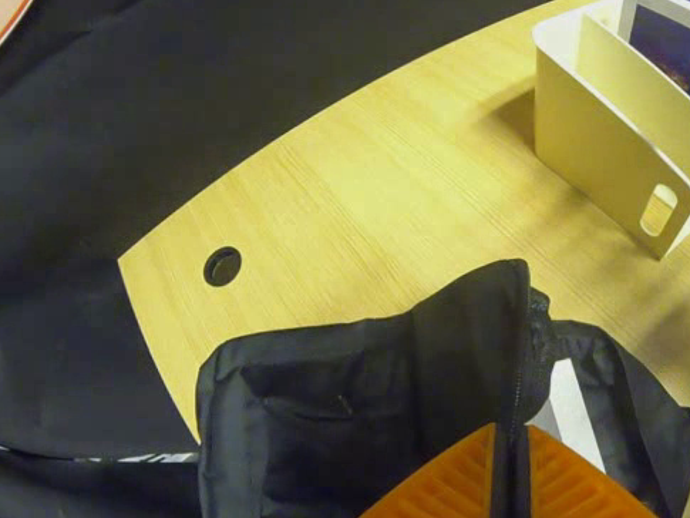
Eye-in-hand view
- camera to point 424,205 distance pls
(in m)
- 0.514 m.
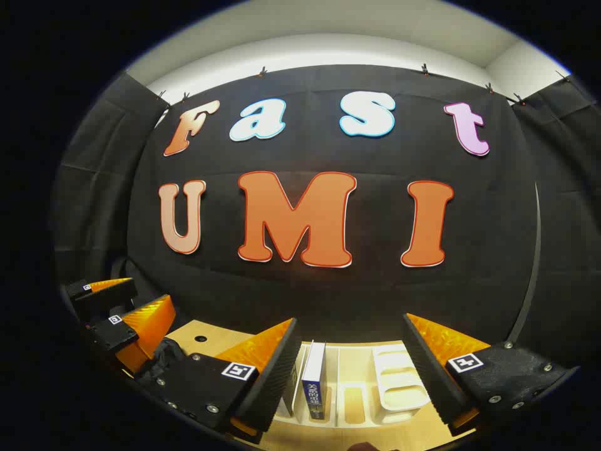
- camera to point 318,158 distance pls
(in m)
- 0.562 m.
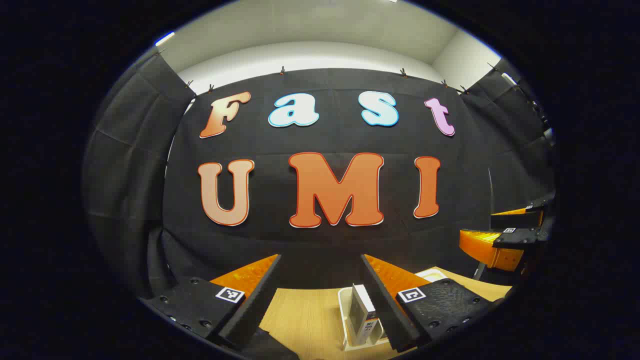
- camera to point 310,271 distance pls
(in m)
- 0.594 m.
